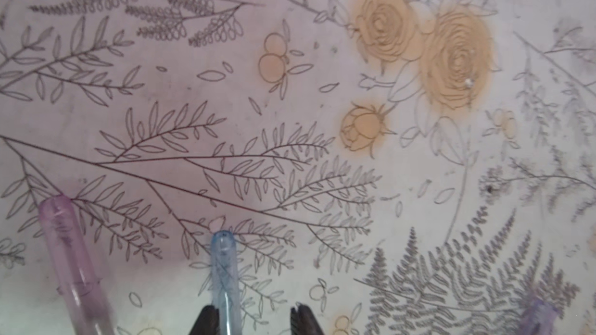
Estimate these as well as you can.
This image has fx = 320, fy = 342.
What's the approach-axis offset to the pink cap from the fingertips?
around 6 mm

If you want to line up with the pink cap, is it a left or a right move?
left

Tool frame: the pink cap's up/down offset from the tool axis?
10 mm up

